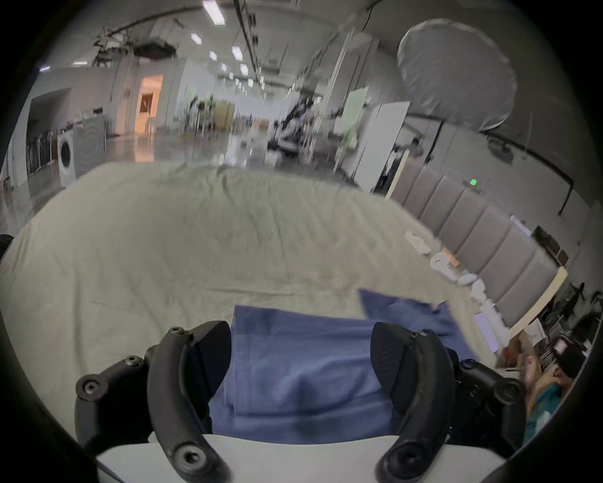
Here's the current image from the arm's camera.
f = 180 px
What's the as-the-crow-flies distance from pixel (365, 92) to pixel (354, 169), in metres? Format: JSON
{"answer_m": 1.88}
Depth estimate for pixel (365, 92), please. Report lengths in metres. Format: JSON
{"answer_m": 2.86}
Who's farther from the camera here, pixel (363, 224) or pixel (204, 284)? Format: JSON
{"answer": "pixel (363, 224)"}
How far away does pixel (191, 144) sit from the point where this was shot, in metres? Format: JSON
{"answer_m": 2.96}
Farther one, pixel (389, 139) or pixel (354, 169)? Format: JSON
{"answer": "pixel (354, 169)"}
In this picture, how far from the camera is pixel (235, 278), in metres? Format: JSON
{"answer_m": 0.28}
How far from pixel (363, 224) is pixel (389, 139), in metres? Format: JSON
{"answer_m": 2.68}
